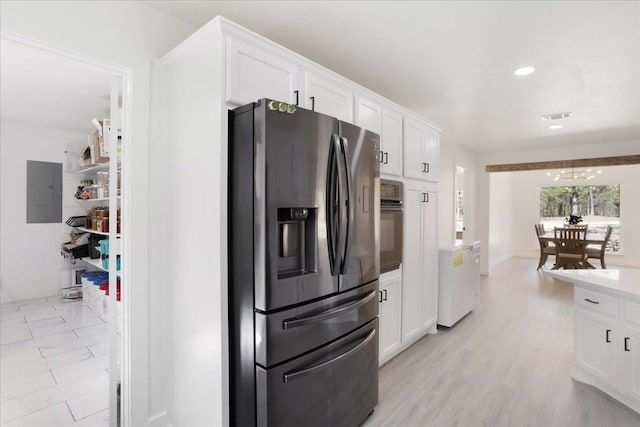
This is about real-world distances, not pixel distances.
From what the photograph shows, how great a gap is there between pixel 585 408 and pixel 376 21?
2.97 m

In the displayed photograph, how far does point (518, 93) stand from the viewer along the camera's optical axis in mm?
3396

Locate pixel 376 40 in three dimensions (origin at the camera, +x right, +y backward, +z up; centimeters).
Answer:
(40, -233, 123)

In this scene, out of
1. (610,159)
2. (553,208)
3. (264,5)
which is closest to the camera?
(264,5)

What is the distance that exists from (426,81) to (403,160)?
32.7 inches

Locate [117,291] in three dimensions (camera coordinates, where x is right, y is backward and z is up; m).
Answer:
(-1.31, -2.12, -0.51)

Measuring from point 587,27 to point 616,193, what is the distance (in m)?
8.12

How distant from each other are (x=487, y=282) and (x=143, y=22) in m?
6.40

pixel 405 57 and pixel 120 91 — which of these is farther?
pixel 405 57

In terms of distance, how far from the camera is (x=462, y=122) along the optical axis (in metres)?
4.58

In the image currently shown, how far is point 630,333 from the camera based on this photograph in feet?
7.07

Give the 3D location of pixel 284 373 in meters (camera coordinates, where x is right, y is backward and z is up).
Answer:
(-0.17, -1.56, -0.76)

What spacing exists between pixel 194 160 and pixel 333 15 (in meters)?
1.24

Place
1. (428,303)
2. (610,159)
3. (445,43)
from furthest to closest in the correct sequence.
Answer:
(610,159), (428,303), (445,43)

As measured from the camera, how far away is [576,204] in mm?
8844

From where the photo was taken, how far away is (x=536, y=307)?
452 cm

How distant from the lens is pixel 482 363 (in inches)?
114

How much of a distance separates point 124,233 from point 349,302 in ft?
4.51

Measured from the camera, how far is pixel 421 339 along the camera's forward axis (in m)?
3.43

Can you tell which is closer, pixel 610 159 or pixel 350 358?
pixel 350 358

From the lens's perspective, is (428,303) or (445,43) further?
(428,303)

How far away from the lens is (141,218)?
1.94 m

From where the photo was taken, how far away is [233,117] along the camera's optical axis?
1625 millimetres
